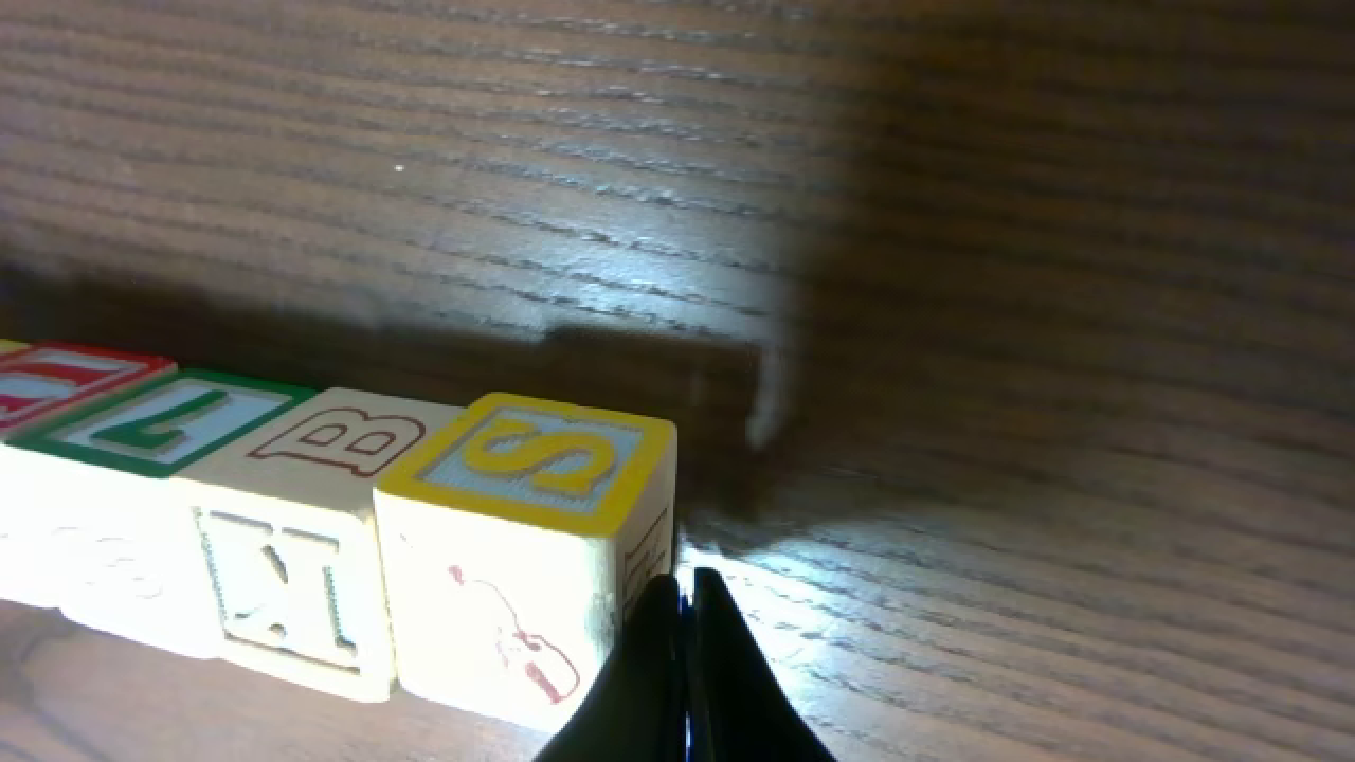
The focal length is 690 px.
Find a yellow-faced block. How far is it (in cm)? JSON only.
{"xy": [524, 506], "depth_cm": 7.5}
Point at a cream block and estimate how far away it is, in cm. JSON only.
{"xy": [280, 487], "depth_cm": 8.4}
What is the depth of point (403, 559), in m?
0.079
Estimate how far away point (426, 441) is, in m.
0.087
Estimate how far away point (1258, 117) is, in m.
0.068
